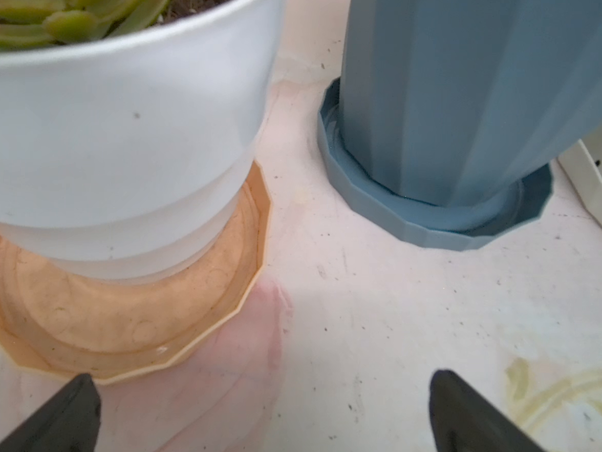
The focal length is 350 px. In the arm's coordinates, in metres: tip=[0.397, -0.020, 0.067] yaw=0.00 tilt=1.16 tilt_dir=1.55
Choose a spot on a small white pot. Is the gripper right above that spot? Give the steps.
Small white pot: pixel (91, 145)
Going straight down, the gripper lands at: (259, 422)
Offset right in the picture ≈ -0.038 m
Offset up in the picture ≈ 0.031 m
Picture right, in the arm's axes = (cos(yaw), sin(yaw)) = (cos(0.00), sin(0.00)) = (1.000, 0.000)
Picture up, in the arm's axes = (-sin(yaw), cos(yaw)) = (0.000, 1.000)
Move = offset right × picture right + offset up × picture up = -0.038 × (1.000, 0.000) + 0.031 × (0.000, 1.000) = (-0.038, 0.031) m
Target = tip + move = (0.397, -0.020) + (-0.038, 0.031) = (0.359, 0.011) m
Distance to move = √((-0.038)² + 0.031²) = 0.049 m
Lined up (within 0.02 m)? 0.049 ≥ 0.02, so no
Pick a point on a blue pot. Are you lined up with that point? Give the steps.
Blue pot: pixel (508, 34)
Going straight down, the gripper lands at: (259, 422)
Offset right in the picture ≈ 0.073 m
Offset up in the picture ≈ 0.082 m
Picture right, in the arm's axes = (cos(yaw), sin(yaw)) = (cos(0.00), sin(0.00)) = (1.000, 0.000)
Picture up, in the arm's axes = (-sin(yaw), cos(yaw)) = (0.000, 1.000)
Move = offset right × picture right + offset up × picture up = 0.073 × (1.000, 0.000) + 0.082 × (0.000, 1.000) = (0.073, 0.082) m
Target = tip + move = (0.397, -0.020) + (0.073, 0.082) = (0.470, 0.062) m
Distance to move = √(0.073² + 0.082²) = 0.110 m
Lined up (within 0.02 m)? 0.110 ≥ 0.02, so no
